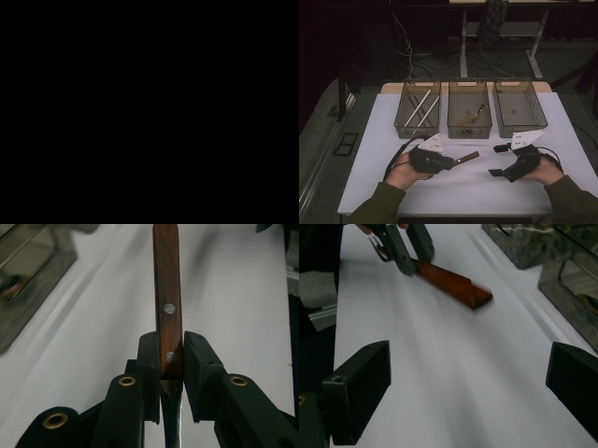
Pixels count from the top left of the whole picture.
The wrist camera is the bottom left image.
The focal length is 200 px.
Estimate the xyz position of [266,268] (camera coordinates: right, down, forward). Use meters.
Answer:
(0.152, -0.088, 0.258)

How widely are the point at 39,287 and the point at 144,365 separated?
175 mm

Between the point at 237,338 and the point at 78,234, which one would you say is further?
the point at 78,234

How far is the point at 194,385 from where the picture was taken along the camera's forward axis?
0.08 meters

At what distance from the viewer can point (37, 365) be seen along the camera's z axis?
17.9 cm

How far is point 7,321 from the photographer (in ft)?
0.57

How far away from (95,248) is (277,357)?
24.6 cm

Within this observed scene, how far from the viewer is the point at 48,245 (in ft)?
0.64

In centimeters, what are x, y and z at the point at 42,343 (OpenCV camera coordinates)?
(-10.0, 0.7, 19.0)

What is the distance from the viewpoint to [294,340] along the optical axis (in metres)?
0.29

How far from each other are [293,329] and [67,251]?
1.093 ft

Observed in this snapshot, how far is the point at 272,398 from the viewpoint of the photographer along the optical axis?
173 mm

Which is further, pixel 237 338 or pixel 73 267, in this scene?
pixel 73 267

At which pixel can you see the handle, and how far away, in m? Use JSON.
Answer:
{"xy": [168, 303], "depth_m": 0.096}

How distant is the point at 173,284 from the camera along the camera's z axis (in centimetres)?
9.8

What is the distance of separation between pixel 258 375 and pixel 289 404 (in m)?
0.03

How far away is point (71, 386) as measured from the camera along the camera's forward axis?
171mm
